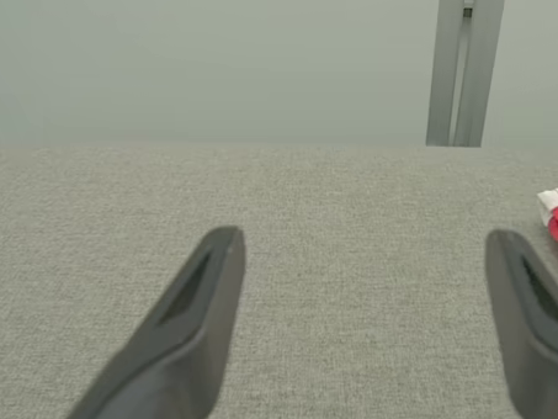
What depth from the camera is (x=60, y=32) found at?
2.619 ft

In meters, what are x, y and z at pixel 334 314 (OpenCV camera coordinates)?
(0.028, 0.053, 0.300)

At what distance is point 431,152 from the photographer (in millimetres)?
486

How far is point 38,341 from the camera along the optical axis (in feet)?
0.97

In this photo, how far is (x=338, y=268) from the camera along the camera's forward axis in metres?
0.33

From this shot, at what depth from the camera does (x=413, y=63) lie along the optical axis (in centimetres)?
78.2

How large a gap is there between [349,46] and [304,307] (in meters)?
0.55

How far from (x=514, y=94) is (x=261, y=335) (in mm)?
626

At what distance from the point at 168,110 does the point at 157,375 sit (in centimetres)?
79.0

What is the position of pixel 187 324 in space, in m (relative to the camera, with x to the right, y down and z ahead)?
(-0.012, 0.016, 0.083)

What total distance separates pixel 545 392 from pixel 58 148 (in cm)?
49.1

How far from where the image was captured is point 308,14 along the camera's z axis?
2.499 feet

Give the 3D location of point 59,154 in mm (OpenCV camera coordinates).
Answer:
(-173, -44, 501)

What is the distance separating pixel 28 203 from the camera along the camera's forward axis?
1.384 ft

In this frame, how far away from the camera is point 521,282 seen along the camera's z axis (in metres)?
0.09

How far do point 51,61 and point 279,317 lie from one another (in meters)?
0.64

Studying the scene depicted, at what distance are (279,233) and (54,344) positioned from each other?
0.454ft

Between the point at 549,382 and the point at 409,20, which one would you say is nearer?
the point at 549,382

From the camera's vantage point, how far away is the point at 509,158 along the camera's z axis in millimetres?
466
